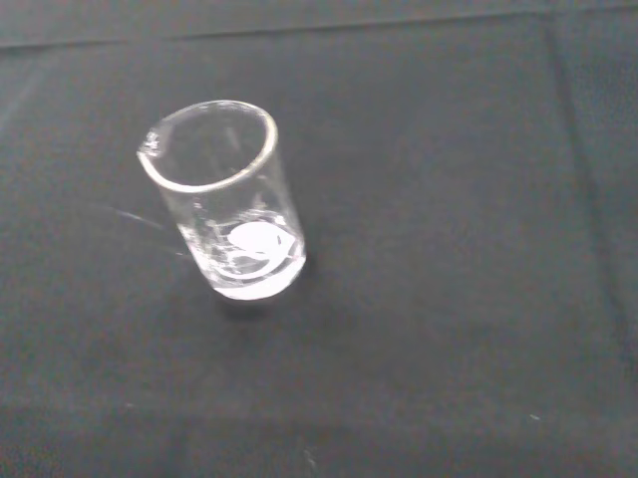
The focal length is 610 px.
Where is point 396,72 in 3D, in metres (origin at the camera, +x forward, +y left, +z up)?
(0.481, -0.059, 0.132)

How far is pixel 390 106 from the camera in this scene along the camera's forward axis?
456 mm

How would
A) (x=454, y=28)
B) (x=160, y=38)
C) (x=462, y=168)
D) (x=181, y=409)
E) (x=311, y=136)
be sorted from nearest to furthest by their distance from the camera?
(x=181, y=409) < (x=462, y=168) < (x=311, y=136) < (x=454, y=28) < (x=160, y=38)

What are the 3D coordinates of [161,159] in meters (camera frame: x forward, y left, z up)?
(0.328, 0.086, 0.043)

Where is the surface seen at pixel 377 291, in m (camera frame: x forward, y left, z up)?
(0.353, -0.032, -0.030)

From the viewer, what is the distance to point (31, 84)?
1.799 ft

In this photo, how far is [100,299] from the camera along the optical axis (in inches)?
14.99

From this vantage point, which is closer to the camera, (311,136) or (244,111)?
(244,111)

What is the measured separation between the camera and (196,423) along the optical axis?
0.318 meters

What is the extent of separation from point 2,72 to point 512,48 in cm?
45.3

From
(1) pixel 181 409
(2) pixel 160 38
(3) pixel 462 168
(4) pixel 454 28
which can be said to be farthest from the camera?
(2) pixel 160 38

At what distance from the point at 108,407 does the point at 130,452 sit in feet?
0.103

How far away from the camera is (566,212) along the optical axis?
0.369m

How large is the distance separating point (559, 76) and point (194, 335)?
0.317m

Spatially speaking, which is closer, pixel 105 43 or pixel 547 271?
pixel 547 271

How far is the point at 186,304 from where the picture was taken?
14.48 inches

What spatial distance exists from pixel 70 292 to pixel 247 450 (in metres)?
0.164

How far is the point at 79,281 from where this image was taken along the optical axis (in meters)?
0.392

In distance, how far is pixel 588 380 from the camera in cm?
30.1

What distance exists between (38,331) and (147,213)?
10.3 cm

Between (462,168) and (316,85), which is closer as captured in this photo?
(462,168)

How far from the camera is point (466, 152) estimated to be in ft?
1.355

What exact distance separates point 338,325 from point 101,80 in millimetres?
337
